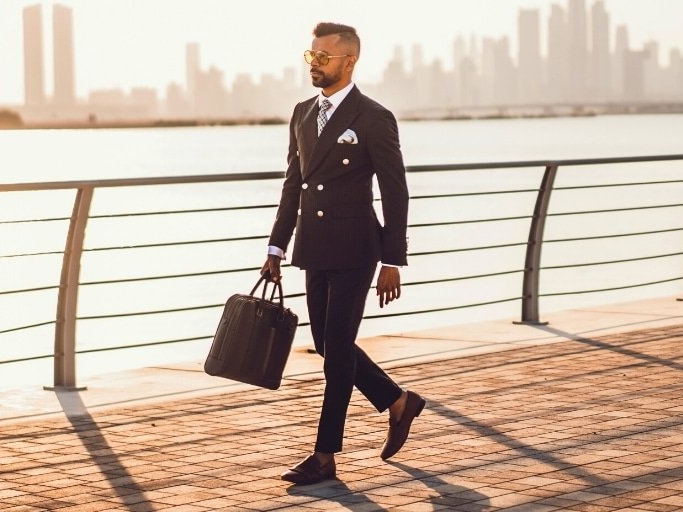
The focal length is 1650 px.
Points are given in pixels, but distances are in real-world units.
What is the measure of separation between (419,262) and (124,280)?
1941 centimetres

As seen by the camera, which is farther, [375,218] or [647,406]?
[647,406]

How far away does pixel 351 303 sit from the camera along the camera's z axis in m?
6.48

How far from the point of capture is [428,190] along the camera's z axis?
61.2 m

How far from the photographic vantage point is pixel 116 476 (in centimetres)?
652

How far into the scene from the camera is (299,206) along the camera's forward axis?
6.69 m

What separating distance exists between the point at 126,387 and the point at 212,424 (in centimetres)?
126

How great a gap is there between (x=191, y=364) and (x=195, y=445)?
8.27ft

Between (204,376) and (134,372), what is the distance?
473 millimetres

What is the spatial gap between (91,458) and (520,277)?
1951 centimetres

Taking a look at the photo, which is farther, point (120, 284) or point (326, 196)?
point (120, 284)

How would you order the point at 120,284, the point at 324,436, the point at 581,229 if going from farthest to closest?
the point at 581,229
the point at 120,284
the point at 324,436

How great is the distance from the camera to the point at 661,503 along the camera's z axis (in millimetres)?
5943

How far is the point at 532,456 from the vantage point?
6854mm

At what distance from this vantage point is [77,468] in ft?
21.9

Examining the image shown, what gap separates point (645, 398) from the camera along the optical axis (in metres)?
8.28

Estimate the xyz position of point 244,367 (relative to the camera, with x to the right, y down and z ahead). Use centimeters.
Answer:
(-39, 45, 660)

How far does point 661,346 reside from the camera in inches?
399

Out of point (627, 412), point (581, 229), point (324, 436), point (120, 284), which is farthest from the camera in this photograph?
point (581, 229)

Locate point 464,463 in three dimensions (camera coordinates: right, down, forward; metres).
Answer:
(0.50, 0.85, 6.73)

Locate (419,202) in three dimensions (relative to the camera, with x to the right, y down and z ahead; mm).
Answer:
(2404, -1649, 50928)

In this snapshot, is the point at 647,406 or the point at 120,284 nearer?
the point at 647,406

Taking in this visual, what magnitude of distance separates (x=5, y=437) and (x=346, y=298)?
6.10ft
